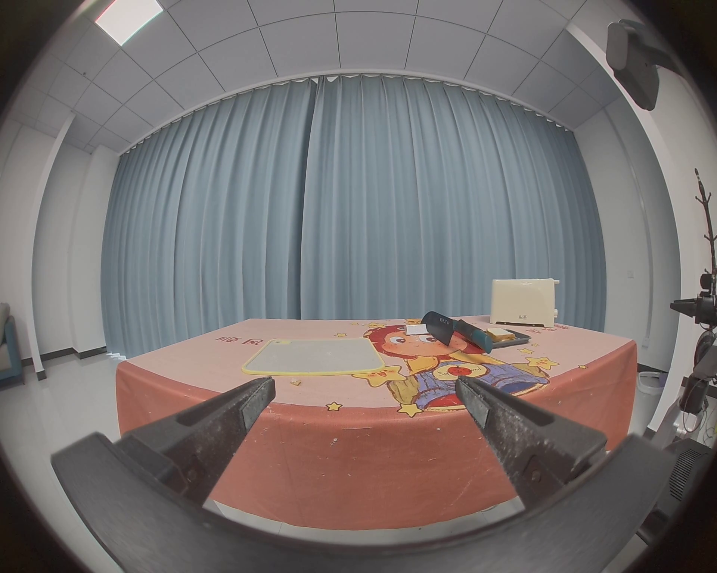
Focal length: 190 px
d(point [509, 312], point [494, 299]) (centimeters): 7
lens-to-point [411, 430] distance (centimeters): 18
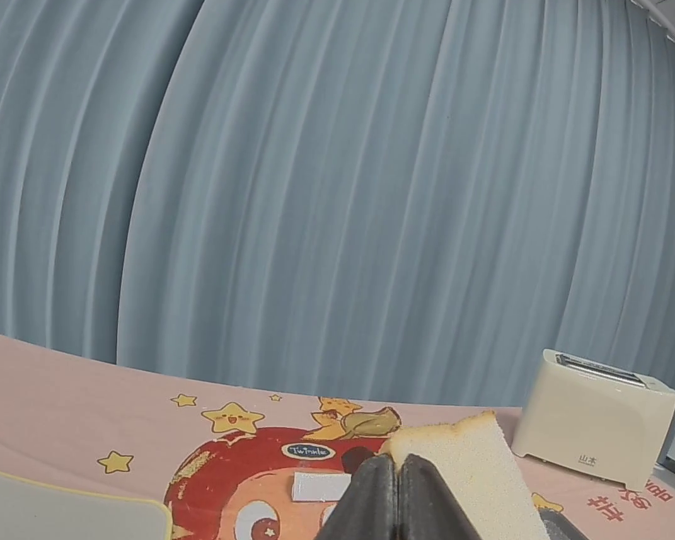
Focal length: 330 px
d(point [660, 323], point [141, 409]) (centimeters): 217
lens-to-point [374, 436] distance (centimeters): 43
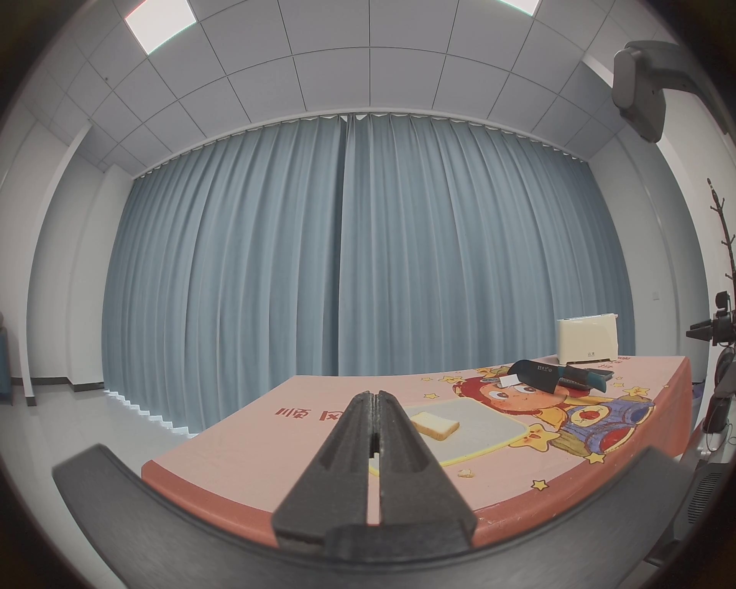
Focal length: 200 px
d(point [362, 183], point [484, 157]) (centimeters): 115
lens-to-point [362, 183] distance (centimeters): 135
